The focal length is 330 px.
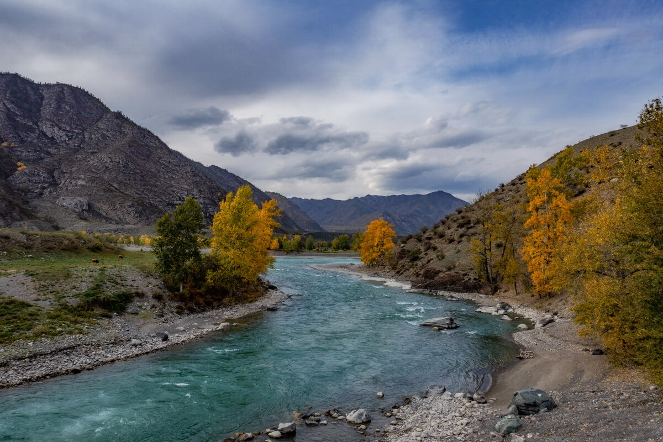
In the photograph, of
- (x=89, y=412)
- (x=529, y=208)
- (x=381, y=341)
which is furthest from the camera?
(x=529, y=208)

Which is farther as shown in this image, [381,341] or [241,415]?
[381,341]

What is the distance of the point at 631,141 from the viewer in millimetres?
70812

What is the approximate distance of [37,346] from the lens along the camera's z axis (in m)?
22.5

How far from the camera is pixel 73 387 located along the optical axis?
62.9 feet

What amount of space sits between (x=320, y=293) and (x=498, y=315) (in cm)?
2881

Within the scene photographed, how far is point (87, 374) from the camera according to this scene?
21.2 m

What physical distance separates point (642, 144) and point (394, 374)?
19.7 m

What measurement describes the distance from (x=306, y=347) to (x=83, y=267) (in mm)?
28778

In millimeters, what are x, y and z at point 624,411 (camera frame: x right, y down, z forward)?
(11779, 7686, 13375)

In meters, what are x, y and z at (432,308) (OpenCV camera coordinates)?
(13.94, 12.04, 45.69)

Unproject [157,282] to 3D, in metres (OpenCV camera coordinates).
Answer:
(-21.01, 7.38, 40.16)

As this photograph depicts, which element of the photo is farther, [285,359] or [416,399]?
[285,359]

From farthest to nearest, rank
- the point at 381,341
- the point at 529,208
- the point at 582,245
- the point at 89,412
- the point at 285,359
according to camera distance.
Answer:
the point at 529,208
the point at 381,341
the point at 285,359
the point at 582,245
the point at 89,412

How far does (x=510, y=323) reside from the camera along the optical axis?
120 feet

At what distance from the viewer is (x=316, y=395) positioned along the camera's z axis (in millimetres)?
19203

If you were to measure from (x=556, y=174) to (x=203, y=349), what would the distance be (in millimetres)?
60746

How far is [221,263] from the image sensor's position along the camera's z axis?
43.4 meters

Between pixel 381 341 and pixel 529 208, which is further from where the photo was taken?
pixel 529 208

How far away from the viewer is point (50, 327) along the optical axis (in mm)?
25094

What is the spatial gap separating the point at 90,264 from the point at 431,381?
141 ft

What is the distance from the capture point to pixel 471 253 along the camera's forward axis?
67.1 m

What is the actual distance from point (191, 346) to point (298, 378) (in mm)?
11324
